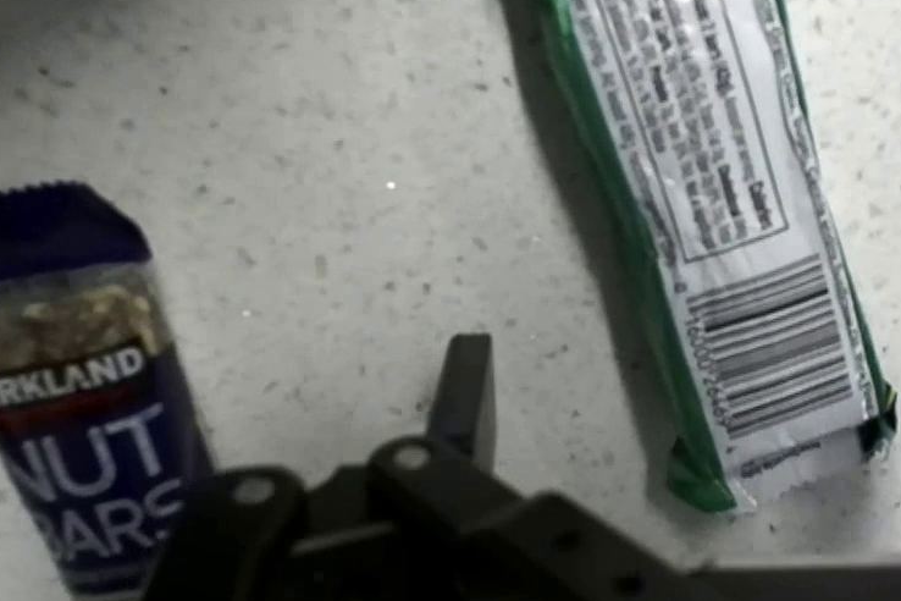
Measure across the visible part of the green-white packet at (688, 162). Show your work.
Actual size ≈ 3.7 cm
Opposite edges: (600, 187), (810, 129)
Size in the image = √((810 - 600)² + (187 - 129)²) = 218 px
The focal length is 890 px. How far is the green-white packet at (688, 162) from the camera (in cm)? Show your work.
Distance = focal length · actual size / size in the image = 890 · 3.7 / 218 = 15.1 cm
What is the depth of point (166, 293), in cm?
16.9
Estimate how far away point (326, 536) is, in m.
0.106
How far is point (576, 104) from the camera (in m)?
0.151
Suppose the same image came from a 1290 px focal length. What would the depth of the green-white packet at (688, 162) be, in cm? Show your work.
Distance = focal length · actual size / size in the image = 1290 · 3.7 / 218 = 21.9 cm
